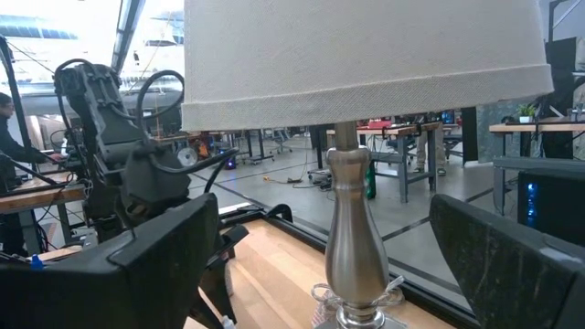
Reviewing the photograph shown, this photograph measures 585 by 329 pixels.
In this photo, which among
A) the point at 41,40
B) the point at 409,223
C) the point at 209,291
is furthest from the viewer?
the point at 41,40

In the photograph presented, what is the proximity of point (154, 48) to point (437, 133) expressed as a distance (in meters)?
4.438

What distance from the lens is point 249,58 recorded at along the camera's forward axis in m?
0.148

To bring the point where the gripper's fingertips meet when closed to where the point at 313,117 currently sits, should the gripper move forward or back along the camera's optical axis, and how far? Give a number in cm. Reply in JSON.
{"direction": "forward", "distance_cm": 2.5}

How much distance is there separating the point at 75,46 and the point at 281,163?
3604 millimetres

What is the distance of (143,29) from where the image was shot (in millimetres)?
4610

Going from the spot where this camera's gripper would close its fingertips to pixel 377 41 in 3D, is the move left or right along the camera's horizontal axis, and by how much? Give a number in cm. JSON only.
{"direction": "right", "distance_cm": 2.8}

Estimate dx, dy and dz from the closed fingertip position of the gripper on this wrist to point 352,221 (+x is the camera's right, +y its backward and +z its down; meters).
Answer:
(0.043, -0.151, 0.032)

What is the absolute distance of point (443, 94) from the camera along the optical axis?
0.128 meters

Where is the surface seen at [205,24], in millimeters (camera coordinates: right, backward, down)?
(-48, -162, -77)

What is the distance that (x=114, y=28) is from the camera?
447.1cm

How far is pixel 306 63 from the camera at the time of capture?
0.137 meters

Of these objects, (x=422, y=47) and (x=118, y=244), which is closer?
(x=118, y=244)

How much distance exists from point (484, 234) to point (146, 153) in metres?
0.314

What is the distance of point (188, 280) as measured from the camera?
0.285ft

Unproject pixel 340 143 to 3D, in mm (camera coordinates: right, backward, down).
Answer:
(42, -253, -17)

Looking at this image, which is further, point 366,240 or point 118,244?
point 366,240

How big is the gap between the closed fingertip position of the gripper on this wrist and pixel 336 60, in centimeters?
7.0

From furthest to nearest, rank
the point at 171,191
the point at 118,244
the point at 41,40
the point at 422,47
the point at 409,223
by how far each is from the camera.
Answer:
the point at 41,40 → the point at 409,223 → the point at 171,191 → the point at 422,47 → the point at 118,244

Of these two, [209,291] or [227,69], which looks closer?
[227,69]

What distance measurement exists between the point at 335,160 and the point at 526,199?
2914 mm

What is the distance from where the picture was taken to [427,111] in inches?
5.05

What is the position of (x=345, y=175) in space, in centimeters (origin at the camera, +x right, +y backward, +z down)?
(4.5, -25.3, 1.1)

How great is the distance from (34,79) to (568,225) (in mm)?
6198

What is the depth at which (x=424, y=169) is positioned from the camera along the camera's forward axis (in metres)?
3.840

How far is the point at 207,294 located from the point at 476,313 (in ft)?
1.175

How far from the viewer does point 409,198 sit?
11.396 ft
